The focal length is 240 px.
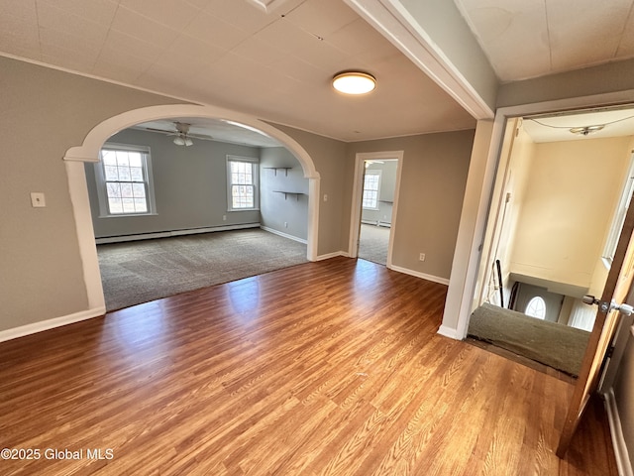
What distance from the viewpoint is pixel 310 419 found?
1.55 m

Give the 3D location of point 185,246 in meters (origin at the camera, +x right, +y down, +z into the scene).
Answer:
(-2.91, 0.19, 5.37)

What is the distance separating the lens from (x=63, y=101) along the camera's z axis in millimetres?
2137

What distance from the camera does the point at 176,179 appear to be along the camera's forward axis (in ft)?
19.9

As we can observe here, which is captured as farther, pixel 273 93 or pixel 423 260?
pixel 423 260

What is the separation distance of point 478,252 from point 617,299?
3.22 feet

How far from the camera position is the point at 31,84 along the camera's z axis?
6.51 ft

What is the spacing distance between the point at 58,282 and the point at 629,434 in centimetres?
439

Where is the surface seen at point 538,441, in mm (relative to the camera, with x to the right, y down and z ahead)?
(1346, 1238, 1474)

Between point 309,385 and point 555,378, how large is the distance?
6.66 feet

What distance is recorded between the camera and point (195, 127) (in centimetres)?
496

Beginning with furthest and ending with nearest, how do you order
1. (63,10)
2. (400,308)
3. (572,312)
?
(572,312) > (400,308) > (63,10)

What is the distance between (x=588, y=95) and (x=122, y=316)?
14.5ft

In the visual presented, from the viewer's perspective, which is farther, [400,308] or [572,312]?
[572,312]

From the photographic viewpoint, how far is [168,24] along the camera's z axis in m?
1.44

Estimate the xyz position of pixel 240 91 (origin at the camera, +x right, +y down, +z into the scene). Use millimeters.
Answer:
(-786, -1497, 2482)

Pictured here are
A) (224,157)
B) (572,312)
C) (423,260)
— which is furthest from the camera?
(224,157)

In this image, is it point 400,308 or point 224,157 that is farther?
point 224,157

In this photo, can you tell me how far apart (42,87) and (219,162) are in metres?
4.69

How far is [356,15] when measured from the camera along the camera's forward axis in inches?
49.5

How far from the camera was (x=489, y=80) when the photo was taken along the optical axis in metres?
1.79

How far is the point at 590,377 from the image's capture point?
55.4 inches

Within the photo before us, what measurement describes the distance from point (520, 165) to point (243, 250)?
512cm
